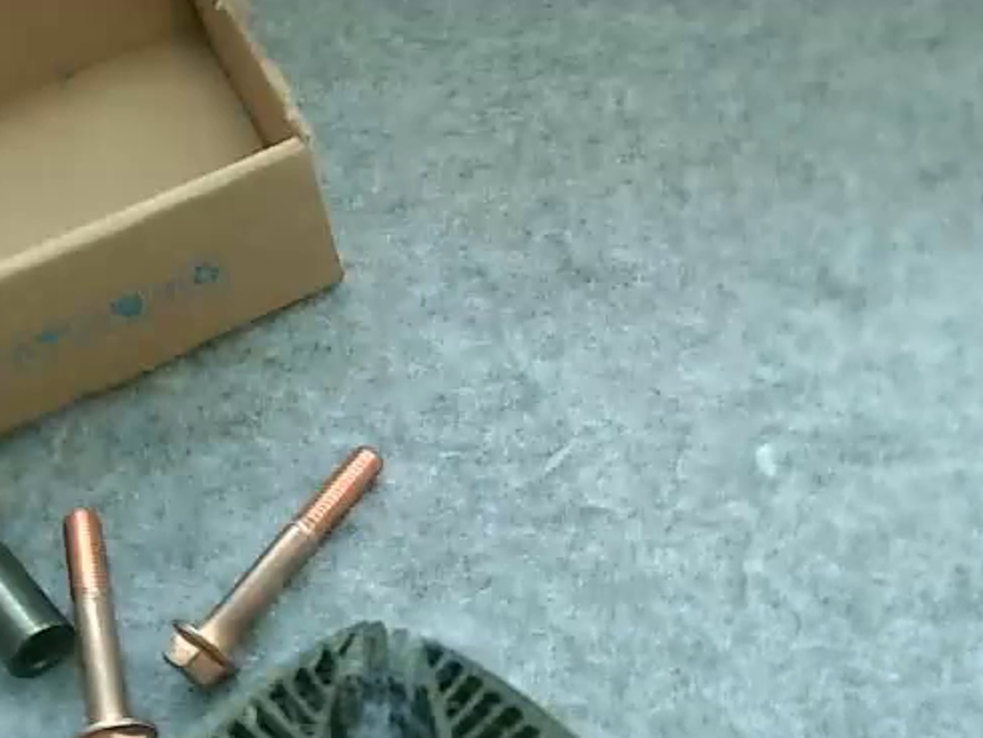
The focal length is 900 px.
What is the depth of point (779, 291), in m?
0.265
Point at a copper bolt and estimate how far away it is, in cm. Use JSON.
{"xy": [201, 646], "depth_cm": 21.9}
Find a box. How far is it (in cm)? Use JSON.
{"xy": [51, 189], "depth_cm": 31.5}
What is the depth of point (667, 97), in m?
0.307
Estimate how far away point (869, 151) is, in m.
0.285
